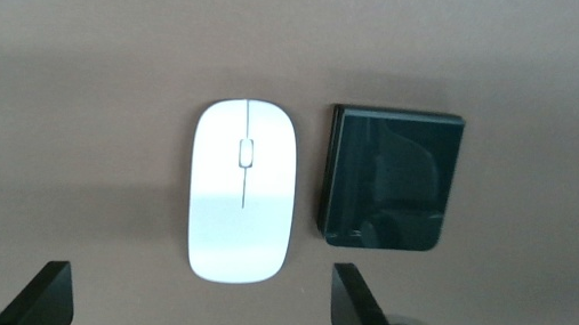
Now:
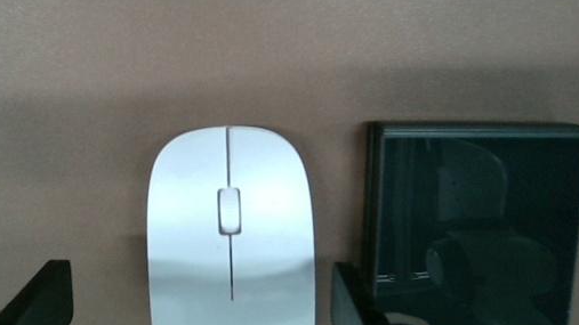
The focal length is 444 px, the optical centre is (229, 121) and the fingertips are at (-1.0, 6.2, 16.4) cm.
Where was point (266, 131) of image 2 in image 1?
[272, 105]
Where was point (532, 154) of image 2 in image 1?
[430, 133]
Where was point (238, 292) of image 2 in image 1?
[246, 204]
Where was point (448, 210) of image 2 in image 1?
[382, 177]
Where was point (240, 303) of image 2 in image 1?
[247, 211]
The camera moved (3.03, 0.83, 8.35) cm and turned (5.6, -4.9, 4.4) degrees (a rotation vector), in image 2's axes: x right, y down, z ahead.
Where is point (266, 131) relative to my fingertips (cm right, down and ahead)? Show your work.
Match in image 1: (272, 105)
Lens distortion: small
Without the rotation = (272, 105) rotated by (-5.6, 4.9, -4.4) degrees = (311, 144)
Parallax in x = 311 − 266 = 45 px
Pixels from centre = 311 − 229 = 82 px
Depth = (focal length × move right − pixels from centre × move ahead) ÷ parallax = (444 × 3.03 − 82 × 8.35) ÷ 45 = (1345.32 − 684.7) ÷ 45 = 660.62 ÷ 45 = 14.7 cm
Right of the camera = (x − centre x) × depth ÷ focal length = (266 − 229) × 14.7 ÷ 444 = 1.2 cm
Down from the camera = (y − centre y) × depth ÷ focal length = (131 − 121) × 14.7 ÷ 444 = 0.3 cm
From the fingertips = (right, down, depth) − fingertips = (1.2, 0.3, 14.7) − (-1.0, 6.2, 16.4) = (2.2, -5.9, -1.7) cm
Between the fingers? no
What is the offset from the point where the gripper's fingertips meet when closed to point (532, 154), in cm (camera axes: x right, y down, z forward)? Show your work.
Match in image 1: (430, 133)
Lens distortion: small
Without the rotation = (430, 133) rotated by (-5.6, 4.9, -4.4) degrees = (481, 160)
Parallax in x = 481 − 532 = -51 px
Pixels from centre = 481 − 229 = 252 px
Depth = (focal length × move right − pixels from centre × move ahead) ÷ parallax = (444 × 3.03 − 252 × 8.35) ÷ (-51) = (1345.32 − 2104.2) ÷ (-51) = -758.88 ÷ (-51) = 14.9 cm
Right of the camera ≈ 10.3 cm
Down from the camera ≈ 1.1 cm
From the fingertips = (right, down, depth) − fingertips = (10.3, 1.1, 14.9) − (-1.0, 6.2, 16.4) = (11.3, -5.1, -1.5) cm
Between the fingers? no
